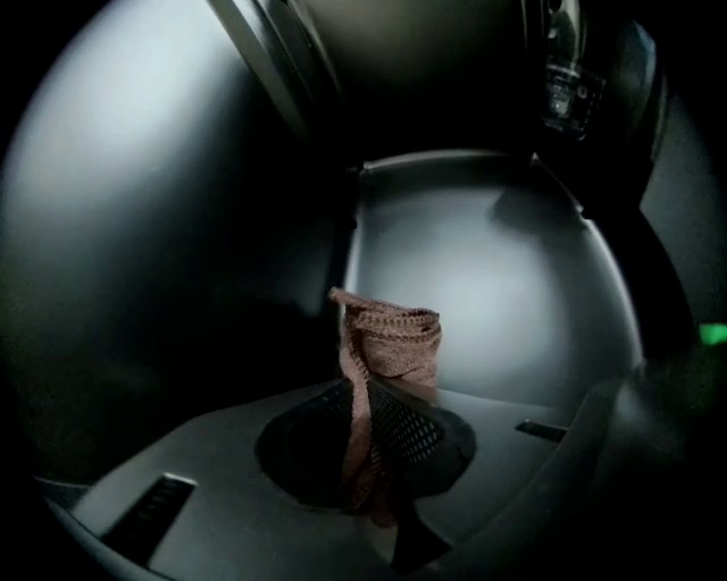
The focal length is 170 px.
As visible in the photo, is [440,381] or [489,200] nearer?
[440,381]

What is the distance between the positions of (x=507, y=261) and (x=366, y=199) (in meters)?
0.18

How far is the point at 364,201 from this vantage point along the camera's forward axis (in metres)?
0.21

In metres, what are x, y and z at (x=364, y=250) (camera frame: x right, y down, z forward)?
(0.001, -0.041, 0.186)

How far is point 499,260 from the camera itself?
0.14 m

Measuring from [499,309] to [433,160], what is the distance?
22.0 cm

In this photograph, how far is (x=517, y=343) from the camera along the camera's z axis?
111mm

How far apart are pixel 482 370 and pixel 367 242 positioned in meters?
0.17

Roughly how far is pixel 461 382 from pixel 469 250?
12.2 cm

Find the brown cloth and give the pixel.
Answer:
(389, 346)

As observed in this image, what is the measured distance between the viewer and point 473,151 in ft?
0.61

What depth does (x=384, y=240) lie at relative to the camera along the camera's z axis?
7.20 inches

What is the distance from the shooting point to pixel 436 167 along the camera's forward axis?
0.655 feet

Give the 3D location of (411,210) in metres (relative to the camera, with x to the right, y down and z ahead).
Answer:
(0.057, -0.090, 0.186)

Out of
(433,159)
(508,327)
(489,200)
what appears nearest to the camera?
(508,327)

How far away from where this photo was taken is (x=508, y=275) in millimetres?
131

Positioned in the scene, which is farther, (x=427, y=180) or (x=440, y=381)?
(x=427, y=180)

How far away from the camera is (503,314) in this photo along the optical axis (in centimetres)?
12.2
